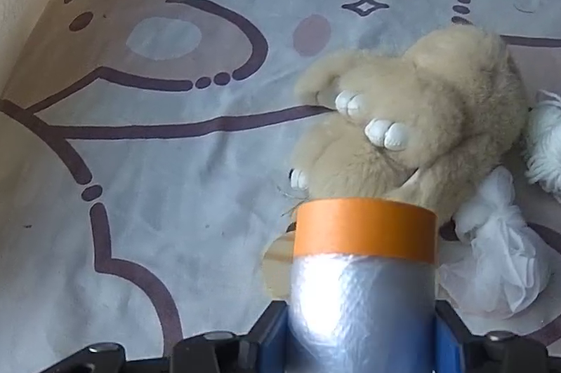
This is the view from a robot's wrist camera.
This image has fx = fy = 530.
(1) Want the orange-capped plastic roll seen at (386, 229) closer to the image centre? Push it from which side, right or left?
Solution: right
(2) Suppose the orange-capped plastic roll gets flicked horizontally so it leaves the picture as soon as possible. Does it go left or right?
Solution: right
